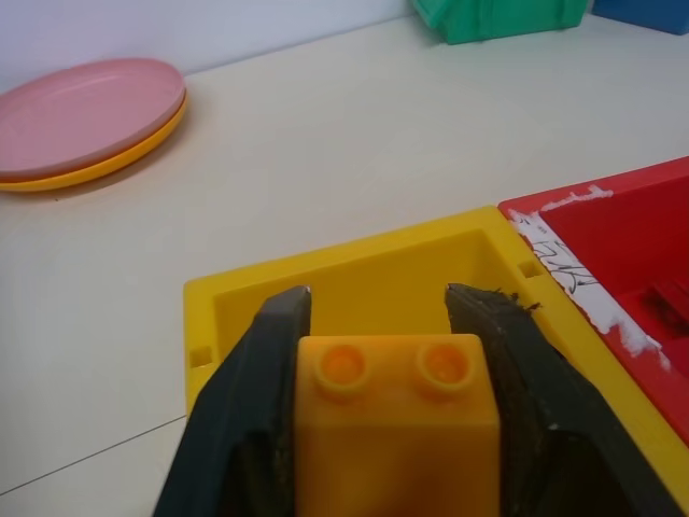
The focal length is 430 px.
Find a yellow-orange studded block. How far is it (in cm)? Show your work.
Position in the image: (398, 421)
Opposite edges: (296, 425), (500, 425)
Span in pixels = 500 - 296 = 204 px
Physical span ~ 3.2 cm
Distance from the camera = focal length * physical span / span in pixels = 430 * 3.2 / 204 = 6.7 cm
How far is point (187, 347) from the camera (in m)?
0.13
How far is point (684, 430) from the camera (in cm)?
10.2
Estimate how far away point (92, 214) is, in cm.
31.4
